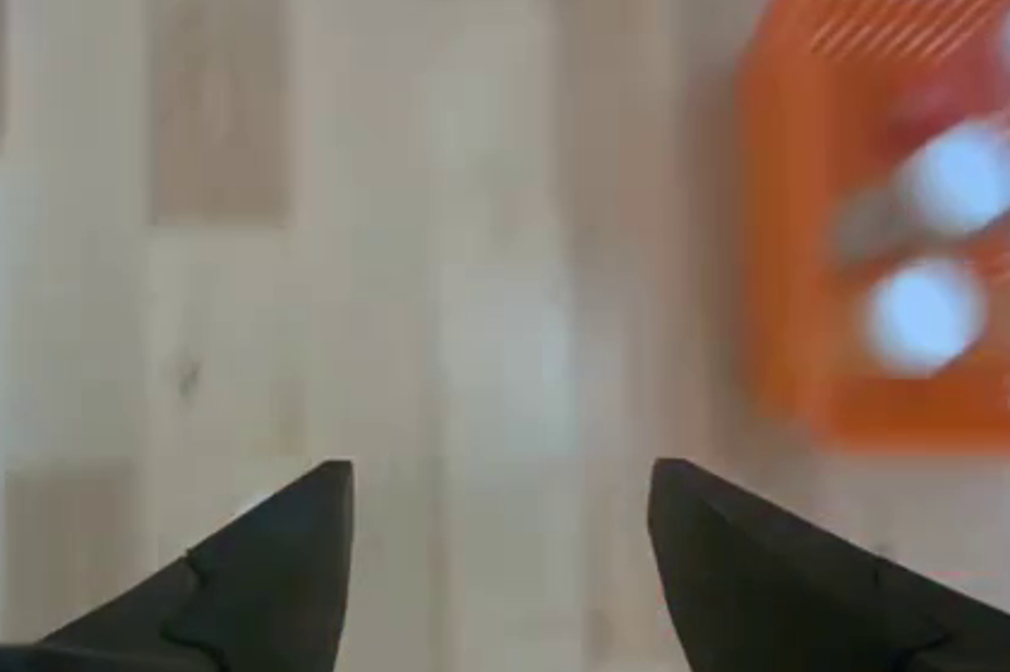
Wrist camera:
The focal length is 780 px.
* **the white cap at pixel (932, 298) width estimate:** 0.026 metres
